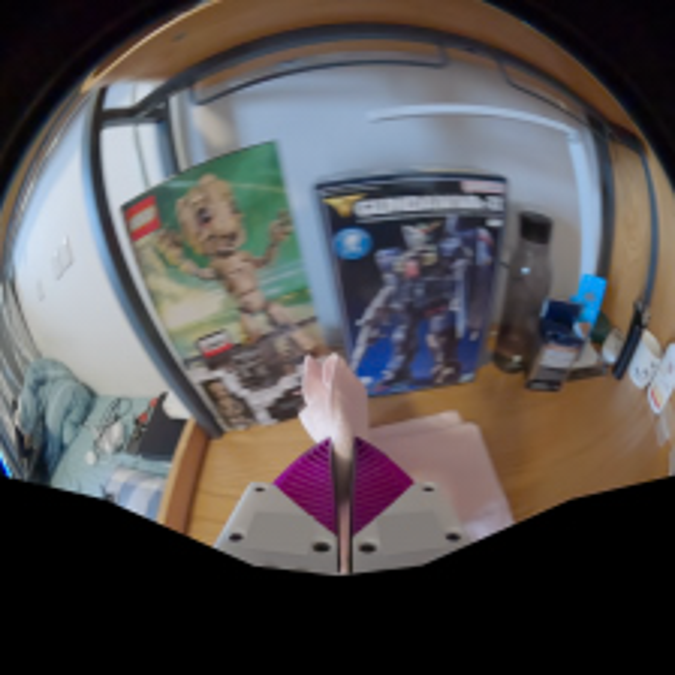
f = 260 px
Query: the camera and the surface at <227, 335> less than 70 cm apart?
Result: Yes.
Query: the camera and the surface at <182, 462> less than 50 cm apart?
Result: Yes.
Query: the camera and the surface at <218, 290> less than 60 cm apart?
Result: Yes.
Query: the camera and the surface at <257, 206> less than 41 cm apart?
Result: Yes.
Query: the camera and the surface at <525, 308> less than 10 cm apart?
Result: No.
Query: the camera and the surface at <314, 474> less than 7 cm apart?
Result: No.
